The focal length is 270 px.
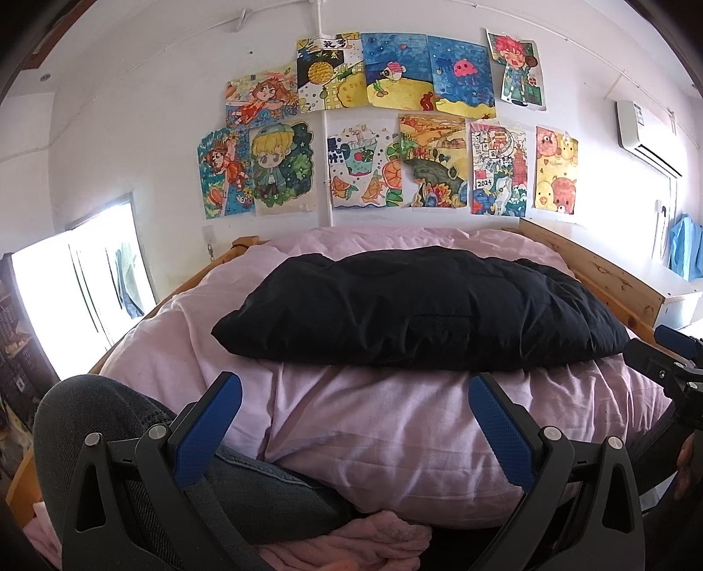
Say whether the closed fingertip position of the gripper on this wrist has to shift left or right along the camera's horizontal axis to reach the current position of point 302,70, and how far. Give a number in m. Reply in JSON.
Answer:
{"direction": "left", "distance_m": 0.178}

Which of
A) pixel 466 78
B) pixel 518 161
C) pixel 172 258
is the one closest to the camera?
pixel 466 78

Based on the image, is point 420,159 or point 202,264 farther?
point 202,264

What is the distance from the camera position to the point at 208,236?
102.4cm

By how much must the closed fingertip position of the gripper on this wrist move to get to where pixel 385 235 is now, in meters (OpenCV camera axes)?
(0.104, -0.235, 0.744)

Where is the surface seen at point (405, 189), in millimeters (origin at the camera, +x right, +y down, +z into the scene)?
(188, -392, 925)

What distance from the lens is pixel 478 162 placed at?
0.85 meters

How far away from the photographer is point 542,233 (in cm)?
75.4

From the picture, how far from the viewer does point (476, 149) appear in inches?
32.56

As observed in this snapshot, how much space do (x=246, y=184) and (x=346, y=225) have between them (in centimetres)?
42.5

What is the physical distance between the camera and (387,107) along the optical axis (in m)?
0.76

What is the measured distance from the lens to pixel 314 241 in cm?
82.3

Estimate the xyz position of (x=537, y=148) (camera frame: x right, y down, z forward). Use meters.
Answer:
(0.747, -0.602, 0.789)

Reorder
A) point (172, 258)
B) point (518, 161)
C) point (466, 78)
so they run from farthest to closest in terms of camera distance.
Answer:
point (172, 258) > point (518, 161) > point (466, 78)

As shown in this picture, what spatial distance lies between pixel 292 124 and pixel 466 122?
63.5cm

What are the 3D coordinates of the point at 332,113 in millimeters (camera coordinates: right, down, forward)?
(-75, -644, 789)

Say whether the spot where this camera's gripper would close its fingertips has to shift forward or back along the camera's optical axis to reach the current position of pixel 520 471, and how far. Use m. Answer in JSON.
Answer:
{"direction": "back", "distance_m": 0.067}

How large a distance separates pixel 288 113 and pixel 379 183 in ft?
1.40

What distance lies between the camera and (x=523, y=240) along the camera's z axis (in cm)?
73.9

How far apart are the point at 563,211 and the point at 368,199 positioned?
2.916 ft

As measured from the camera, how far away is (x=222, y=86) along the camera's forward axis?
70.8 centimetres

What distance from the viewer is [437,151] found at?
0.85 m

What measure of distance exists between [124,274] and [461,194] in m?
1.80

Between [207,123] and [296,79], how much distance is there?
1.284 feet

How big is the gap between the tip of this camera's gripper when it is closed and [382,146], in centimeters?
92.2

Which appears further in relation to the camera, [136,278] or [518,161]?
[136,278]

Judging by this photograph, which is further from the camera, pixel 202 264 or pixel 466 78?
pixel 202 264
